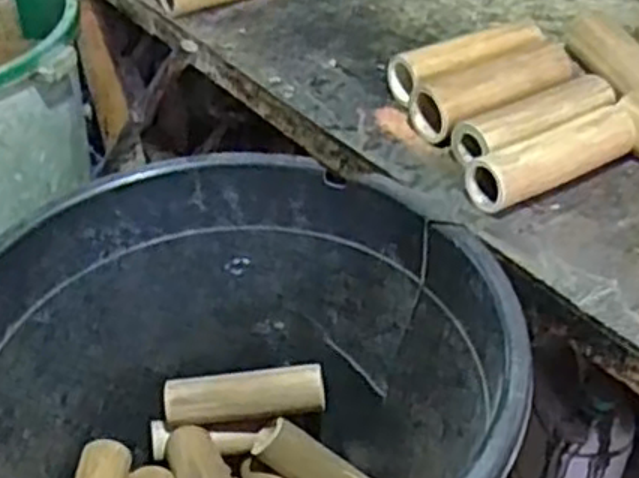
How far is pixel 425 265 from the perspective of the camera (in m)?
0.830

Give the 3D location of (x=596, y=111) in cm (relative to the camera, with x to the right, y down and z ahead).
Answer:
(27.5, -12.7, 86.4)

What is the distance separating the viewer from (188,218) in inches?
35.48

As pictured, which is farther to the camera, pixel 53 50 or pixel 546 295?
pixel 53 50

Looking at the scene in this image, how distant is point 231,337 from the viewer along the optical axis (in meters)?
1.035

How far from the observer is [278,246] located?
929 mm

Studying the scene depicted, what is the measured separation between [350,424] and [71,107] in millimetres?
573

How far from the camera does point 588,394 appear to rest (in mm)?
998

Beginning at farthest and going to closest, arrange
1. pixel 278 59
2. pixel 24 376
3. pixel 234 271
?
pixel 278 59 > pixel 234 271 > pixel 24 376

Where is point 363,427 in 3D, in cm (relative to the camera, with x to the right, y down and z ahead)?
(5.5, 23.7, 108.1)

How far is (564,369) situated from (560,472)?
0.131 meters

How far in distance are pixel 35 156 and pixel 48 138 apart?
3.1 cm

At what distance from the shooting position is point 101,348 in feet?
3.043

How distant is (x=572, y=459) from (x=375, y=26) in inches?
22.96

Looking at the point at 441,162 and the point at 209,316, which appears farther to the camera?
the point at 209,316

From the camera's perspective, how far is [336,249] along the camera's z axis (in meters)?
0.905

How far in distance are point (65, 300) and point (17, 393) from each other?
0.100m

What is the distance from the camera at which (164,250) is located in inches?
36.02

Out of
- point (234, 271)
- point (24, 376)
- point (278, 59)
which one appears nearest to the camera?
point (24, 376)

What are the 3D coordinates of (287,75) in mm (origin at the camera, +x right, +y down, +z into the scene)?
(-37, -189, 1009)

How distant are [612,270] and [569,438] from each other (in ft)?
1.073

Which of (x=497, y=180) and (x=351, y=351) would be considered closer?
(x=497, y=180)

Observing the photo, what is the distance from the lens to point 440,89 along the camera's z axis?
883mm
